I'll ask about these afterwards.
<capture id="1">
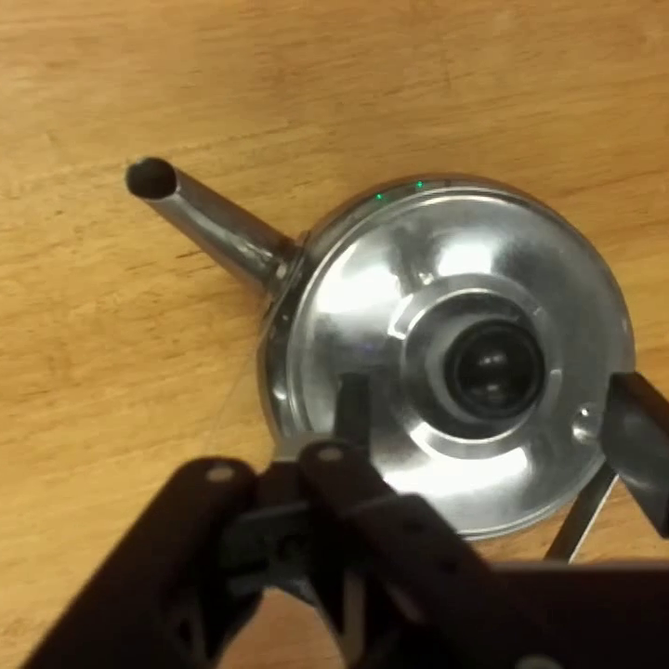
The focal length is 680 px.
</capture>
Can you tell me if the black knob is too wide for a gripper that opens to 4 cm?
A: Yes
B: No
B
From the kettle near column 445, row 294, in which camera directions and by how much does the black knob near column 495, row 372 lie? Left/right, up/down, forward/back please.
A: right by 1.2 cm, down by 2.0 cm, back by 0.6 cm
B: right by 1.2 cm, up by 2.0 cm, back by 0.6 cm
A
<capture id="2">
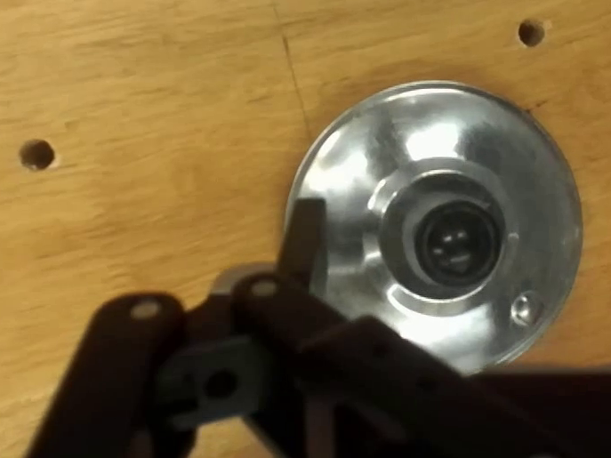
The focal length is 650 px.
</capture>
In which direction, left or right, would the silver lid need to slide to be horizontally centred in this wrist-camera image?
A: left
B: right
A
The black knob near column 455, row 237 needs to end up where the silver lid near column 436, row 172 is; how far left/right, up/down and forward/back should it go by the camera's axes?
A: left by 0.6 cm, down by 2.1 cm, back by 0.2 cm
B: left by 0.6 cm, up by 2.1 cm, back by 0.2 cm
B
